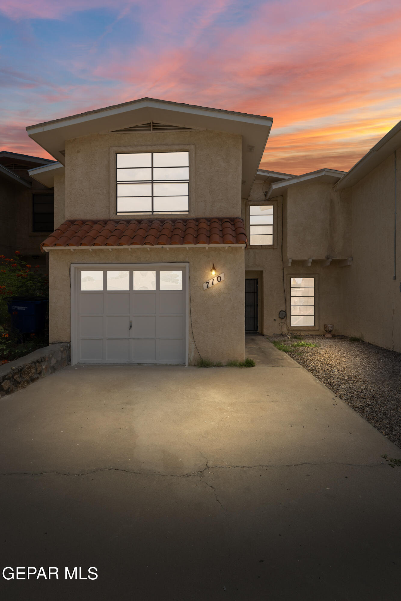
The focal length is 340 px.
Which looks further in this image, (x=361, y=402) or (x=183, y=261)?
(x=183, y=261)

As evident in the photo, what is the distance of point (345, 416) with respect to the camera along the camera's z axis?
5328mm

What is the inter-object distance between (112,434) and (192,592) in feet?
8.83

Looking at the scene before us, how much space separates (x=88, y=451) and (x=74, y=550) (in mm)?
1673

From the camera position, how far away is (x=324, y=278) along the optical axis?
48.3ft

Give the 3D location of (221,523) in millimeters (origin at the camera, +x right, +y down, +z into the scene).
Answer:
(178, 1869, 2869)

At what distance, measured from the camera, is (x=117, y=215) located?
30.1ft

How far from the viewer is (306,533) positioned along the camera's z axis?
8.96 ft

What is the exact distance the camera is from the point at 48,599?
219 centimetres

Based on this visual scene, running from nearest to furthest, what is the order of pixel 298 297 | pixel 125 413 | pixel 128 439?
pixel 128 439, pixel 125 413, pixel 298 297

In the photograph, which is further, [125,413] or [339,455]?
[125,413]

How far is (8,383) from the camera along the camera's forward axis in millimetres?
6285

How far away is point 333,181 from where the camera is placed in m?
13.7

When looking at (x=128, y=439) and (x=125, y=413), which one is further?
(x=125, y=413)

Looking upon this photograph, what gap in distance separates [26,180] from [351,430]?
54.9ft

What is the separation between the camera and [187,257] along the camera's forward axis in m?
8.50

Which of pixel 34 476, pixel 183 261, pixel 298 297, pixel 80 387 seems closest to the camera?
pixel 34 476

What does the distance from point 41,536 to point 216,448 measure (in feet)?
6.98

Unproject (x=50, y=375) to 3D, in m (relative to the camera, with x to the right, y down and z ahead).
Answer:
(-3.40, 1.69, 7.73)

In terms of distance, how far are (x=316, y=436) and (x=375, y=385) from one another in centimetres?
324

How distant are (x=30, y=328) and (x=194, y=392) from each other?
17.3ft

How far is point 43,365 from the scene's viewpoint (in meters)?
7.51

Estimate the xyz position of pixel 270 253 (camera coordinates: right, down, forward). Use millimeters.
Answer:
(2988, -2033, 14672)
